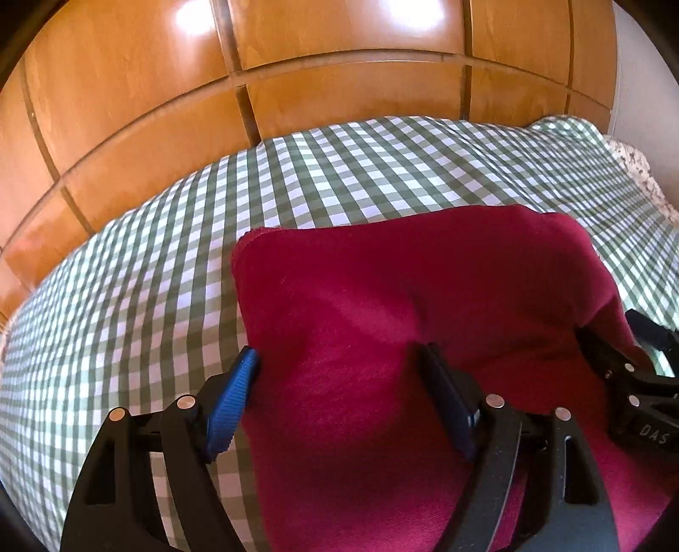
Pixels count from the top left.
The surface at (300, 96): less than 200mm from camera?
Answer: No.
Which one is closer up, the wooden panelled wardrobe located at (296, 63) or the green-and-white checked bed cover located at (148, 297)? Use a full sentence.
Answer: Comparing how far the wooden panelled wardrobe located at (296, 63) and the green-and-white checked bed cover located at (148, 297) are from the camera, the nearer is the green-and-white checked bed cover.
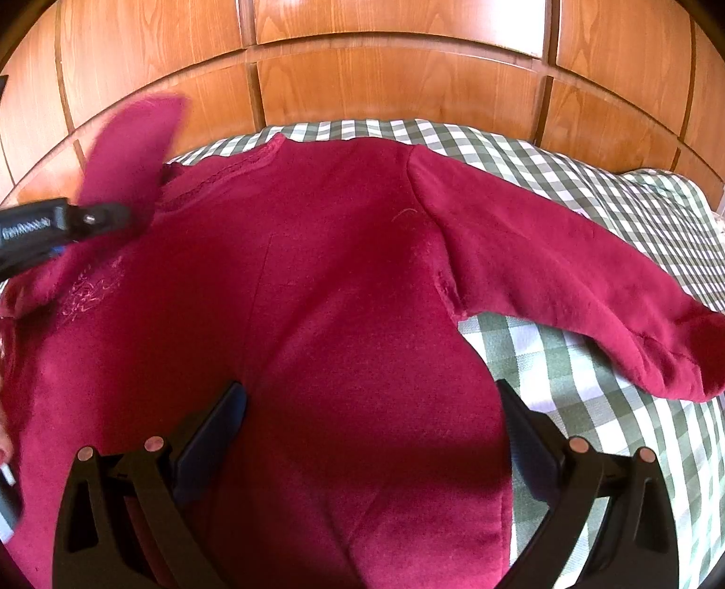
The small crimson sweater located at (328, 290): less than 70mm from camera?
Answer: No.
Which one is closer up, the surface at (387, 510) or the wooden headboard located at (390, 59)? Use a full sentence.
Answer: Comparing how far the surface at (387, 510) and the wooden headboard located at (390, 59) are from the camera, the nearer is the surface at (387, 510).
